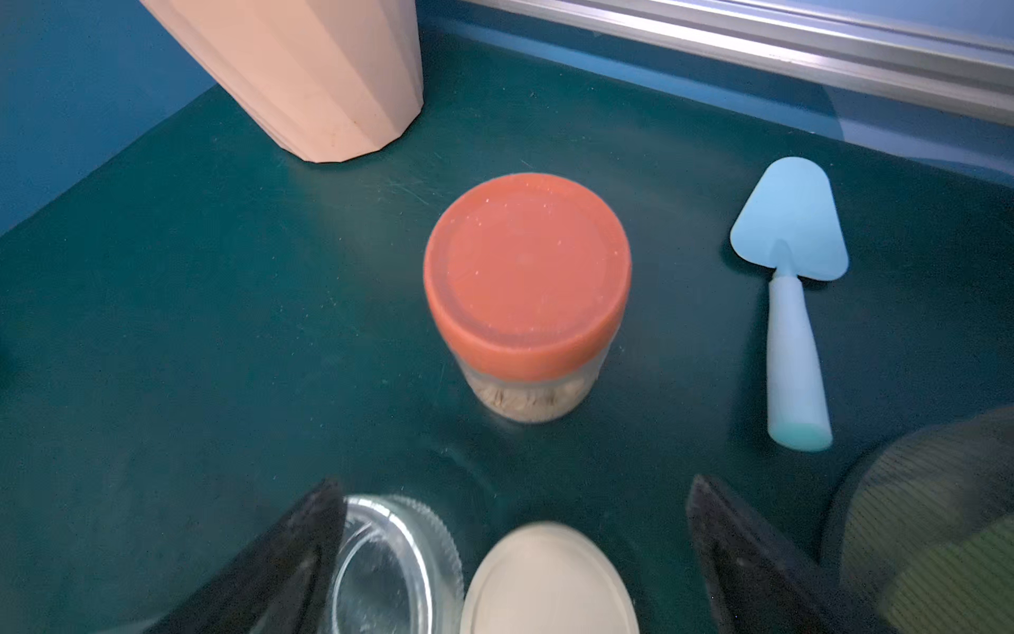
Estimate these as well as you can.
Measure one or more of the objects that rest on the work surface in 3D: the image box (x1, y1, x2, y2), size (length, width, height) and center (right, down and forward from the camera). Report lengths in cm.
- light blue trowel: [730, 157, 849, 451]; [21.3, 7.2, 3.6]; [18.2, -2.8, 22.9] cm

